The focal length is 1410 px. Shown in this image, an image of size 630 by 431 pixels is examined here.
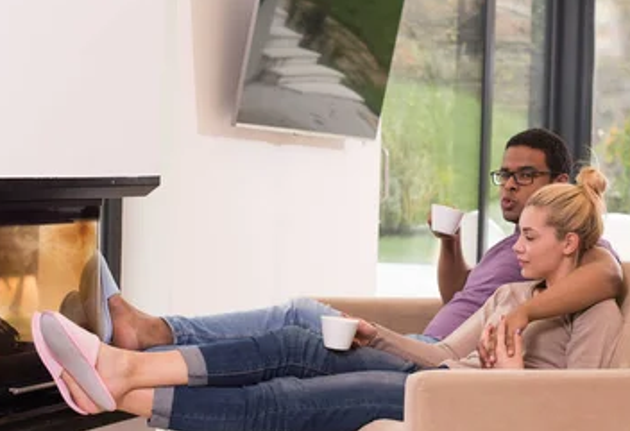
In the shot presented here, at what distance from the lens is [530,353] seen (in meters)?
3.16

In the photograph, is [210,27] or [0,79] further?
[210,27]

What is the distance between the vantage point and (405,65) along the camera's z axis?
714 centimetres

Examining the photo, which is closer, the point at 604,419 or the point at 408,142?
the point at 604,419

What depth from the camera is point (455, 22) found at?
7701 millimetres

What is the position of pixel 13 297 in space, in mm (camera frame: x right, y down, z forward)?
(-646, 177, 3059)

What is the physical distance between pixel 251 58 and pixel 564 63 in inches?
203

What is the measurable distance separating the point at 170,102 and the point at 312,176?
1.13 m

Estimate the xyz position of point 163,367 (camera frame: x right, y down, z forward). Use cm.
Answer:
(-31, 31, 288)

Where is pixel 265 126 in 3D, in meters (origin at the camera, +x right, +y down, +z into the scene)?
(-0.18, -0.33, 5.29)

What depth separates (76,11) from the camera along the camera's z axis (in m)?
3.07

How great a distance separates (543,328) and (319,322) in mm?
594

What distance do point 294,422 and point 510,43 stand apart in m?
6.23

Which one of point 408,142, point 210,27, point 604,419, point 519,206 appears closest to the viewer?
point 604,419

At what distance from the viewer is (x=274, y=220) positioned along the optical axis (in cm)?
558

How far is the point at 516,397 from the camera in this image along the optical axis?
2.71 metres

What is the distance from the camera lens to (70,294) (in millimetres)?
3208

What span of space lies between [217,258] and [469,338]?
1.92 m

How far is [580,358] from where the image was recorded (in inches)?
122

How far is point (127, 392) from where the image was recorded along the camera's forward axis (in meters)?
2.84

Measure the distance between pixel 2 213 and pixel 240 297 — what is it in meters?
2.44

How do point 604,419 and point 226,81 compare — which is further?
point 226,81

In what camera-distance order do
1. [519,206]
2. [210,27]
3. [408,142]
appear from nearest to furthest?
1. [519,206]
2. [210,27]
3. [408,142]
